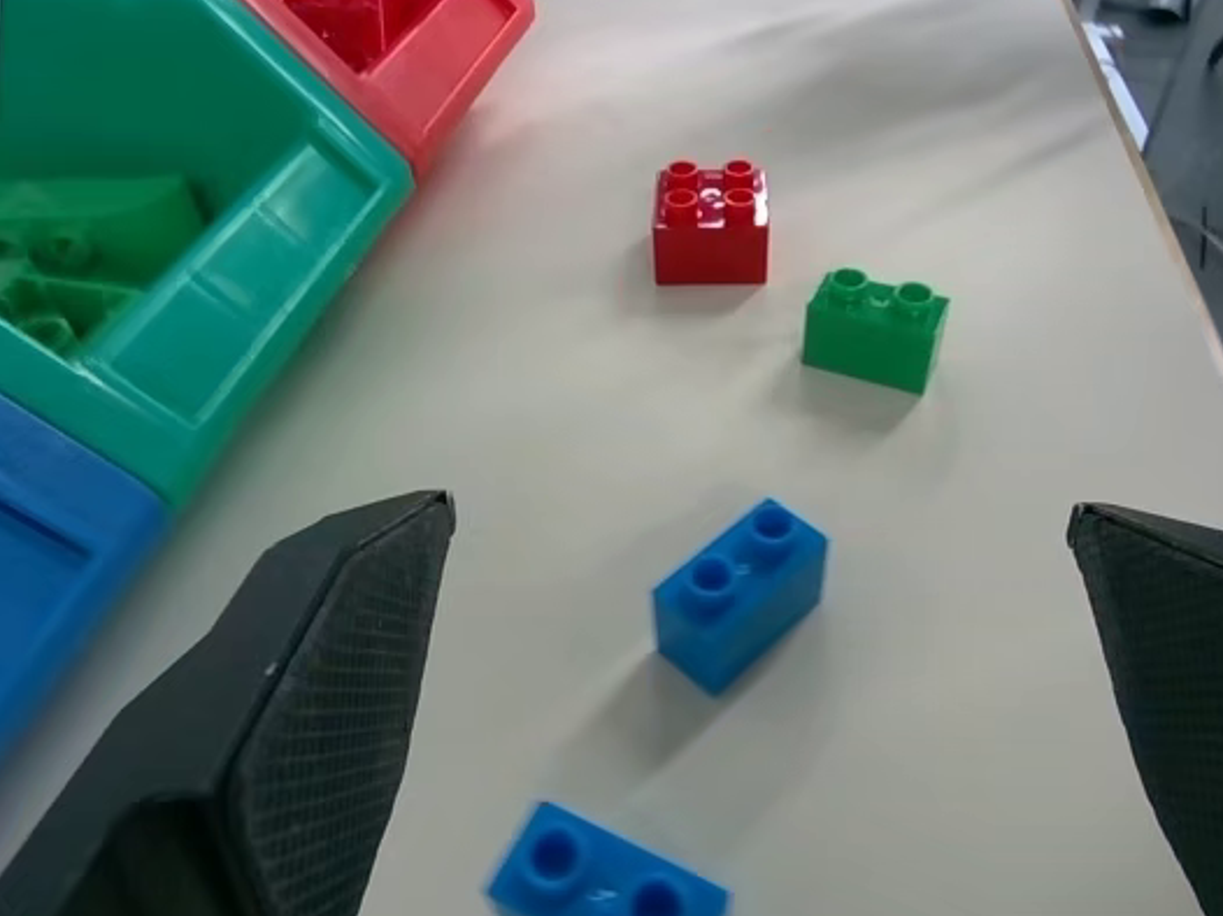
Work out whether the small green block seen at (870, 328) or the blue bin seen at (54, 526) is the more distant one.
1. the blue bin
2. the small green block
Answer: 2
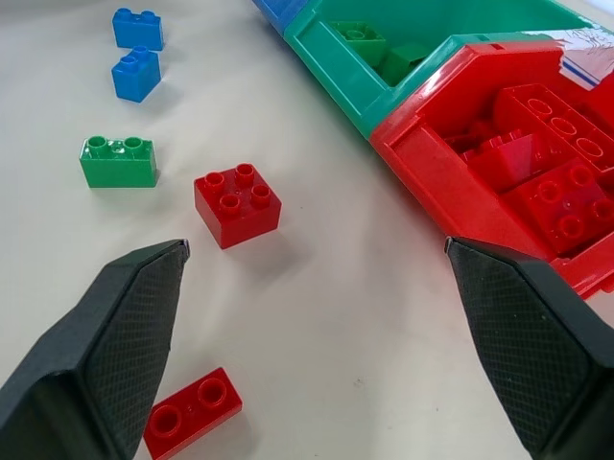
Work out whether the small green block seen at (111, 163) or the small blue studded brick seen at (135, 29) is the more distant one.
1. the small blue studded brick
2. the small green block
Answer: 1
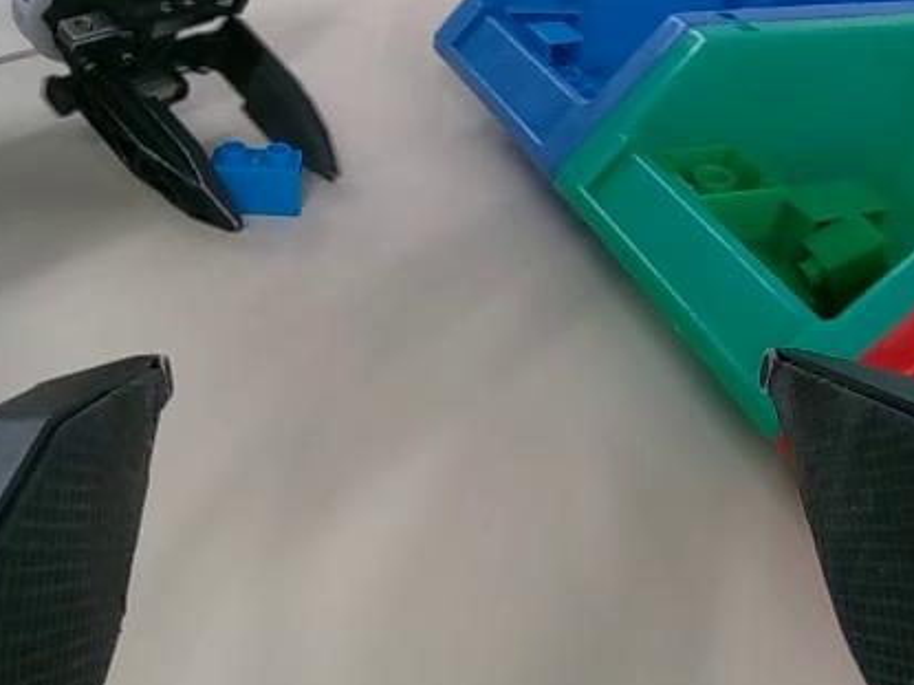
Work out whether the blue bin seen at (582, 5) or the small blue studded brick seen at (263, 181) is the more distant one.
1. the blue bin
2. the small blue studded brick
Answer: 1
